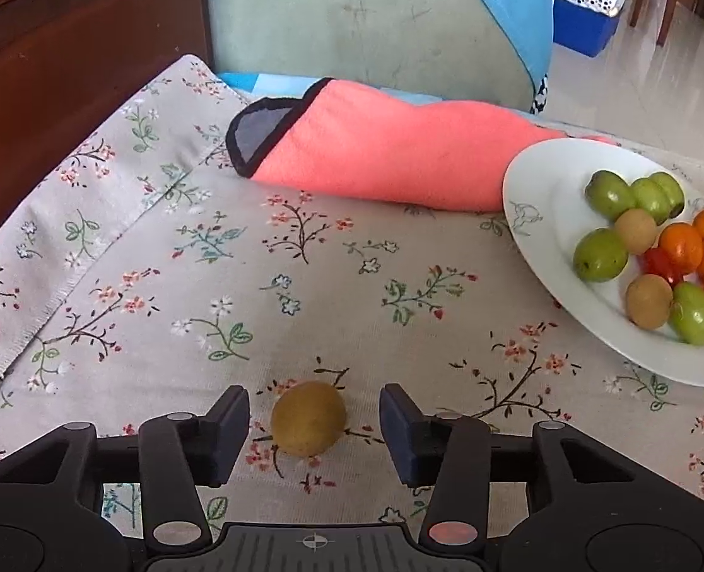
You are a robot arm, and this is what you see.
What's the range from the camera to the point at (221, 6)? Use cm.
39.0cm
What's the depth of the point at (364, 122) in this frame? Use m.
0.291m
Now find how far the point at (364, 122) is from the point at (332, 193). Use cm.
5.7cm
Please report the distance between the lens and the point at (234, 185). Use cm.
29.3cm
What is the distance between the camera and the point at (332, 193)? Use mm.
273mm
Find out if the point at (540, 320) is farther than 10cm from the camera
Yes
